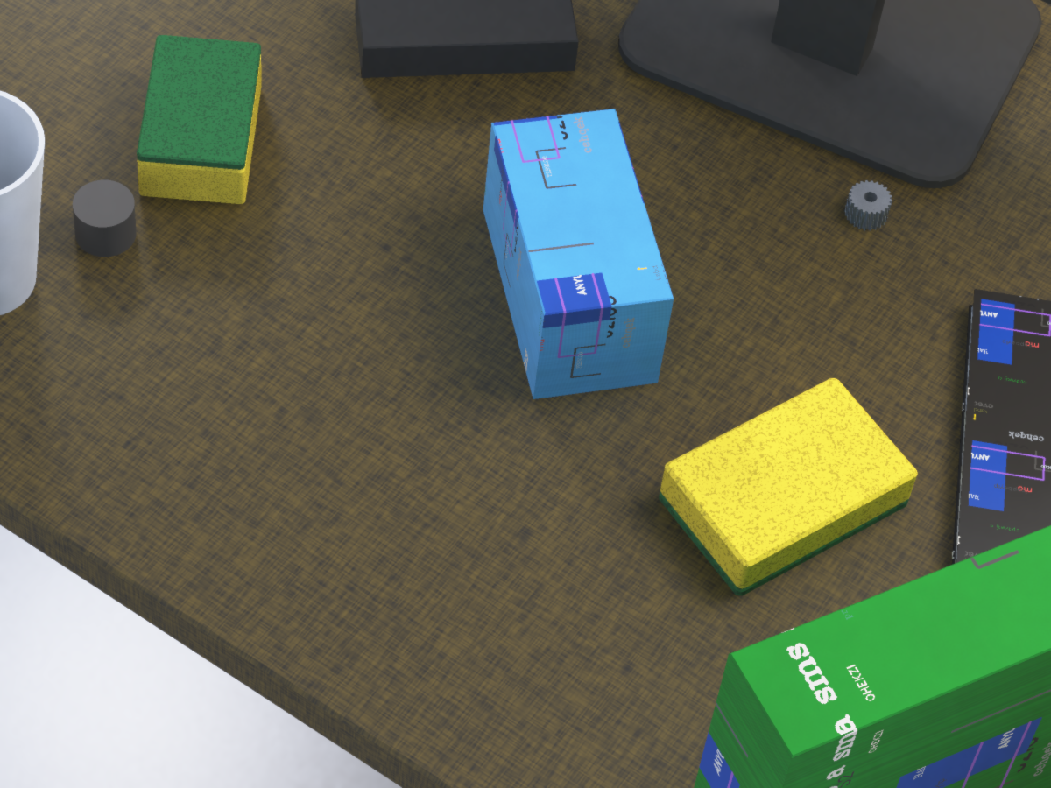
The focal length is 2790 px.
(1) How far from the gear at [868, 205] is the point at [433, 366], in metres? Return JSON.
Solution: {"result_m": 0.27}
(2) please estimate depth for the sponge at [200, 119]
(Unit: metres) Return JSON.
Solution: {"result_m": 1.53}
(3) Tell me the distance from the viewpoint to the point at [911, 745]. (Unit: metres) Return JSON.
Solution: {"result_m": 1.21}
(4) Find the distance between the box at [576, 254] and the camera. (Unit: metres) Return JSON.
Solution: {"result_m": 1.45}
